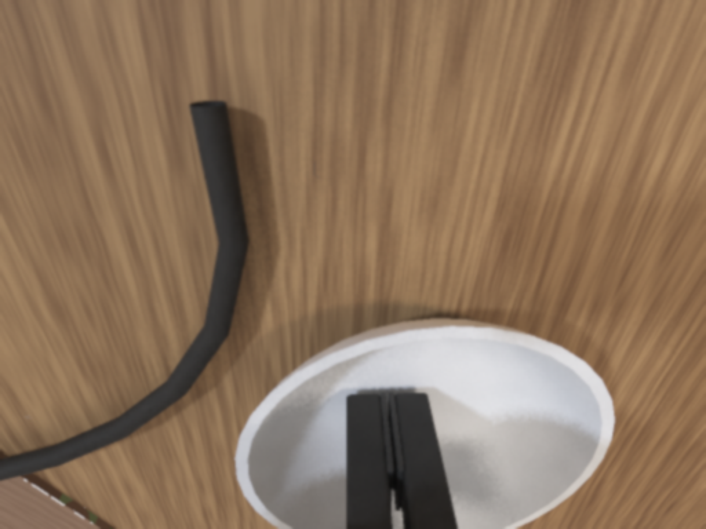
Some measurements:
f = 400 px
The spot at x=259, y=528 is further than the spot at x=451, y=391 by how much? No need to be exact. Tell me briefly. Close to 4 cm.
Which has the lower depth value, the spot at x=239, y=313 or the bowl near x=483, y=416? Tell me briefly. The spot at x=239, y=313, by the look of it.
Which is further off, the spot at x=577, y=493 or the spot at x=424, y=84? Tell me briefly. the spot at x=577, y=493
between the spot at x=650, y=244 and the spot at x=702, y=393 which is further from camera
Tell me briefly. the spot at x=702, y=393
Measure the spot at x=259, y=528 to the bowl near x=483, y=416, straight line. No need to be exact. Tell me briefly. Roughly 11 cm.
